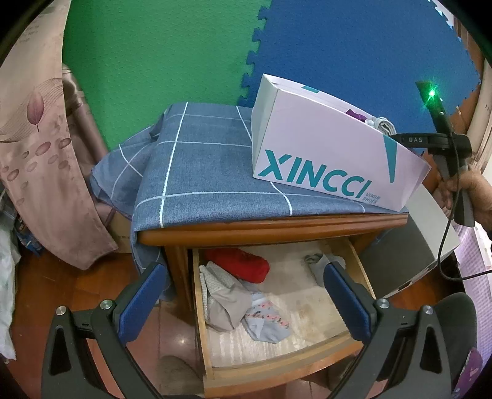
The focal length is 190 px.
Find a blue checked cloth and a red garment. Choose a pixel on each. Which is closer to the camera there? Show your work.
Blue checked cloth: at (202, 181), depth: about 20.6 cm
Red garment: at (238, 265), depth: about 34.1 cm
Depths: 20.6 < 34.1
Closer to the camera: blue checked cloth
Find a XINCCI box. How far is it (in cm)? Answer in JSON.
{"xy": [323, 159], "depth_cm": 20.9}
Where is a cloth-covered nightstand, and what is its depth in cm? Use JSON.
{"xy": [276, 226], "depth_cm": 19.8}
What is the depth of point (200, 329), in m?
0.23
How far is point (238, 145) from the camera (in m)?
0.29
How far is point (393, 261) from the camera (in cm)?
38.8
